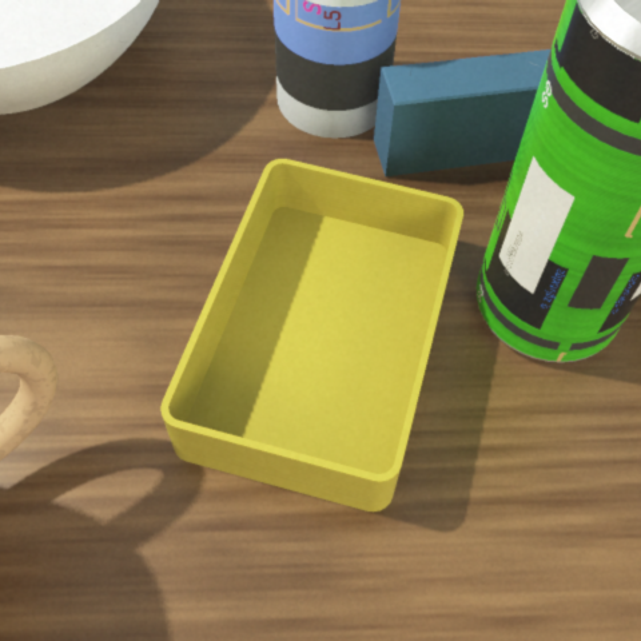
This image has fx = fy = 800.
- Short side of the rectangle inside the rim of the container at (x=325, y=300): 0.07m
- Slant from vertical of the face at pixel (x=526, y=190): 0°
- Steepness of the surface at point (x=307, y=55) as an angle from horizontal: 90°
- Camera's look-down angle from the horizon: 58°
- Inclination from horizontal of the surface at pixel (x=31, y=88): 62°
